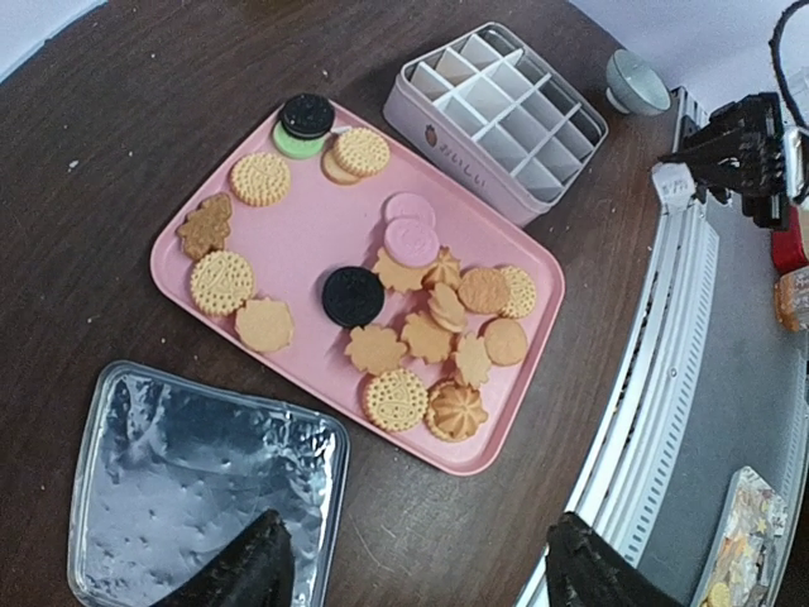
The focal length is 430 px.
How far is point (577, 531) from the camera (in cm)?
7.9
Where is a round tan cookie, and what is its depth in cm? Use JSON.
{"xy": [223, 281], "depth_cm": 27.9}
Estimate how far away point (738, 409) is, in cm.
46.3
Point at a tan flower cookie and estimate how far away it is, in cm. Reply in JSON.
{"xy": [427, 340], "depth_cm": 31.4}
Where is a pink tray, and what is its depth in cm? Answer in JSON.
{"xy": [326, 226], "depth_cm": 32.7}
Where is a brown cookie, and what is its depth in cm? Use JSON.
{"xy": [374, 348], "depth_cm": 30.2}
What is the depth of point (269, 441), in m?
0.28
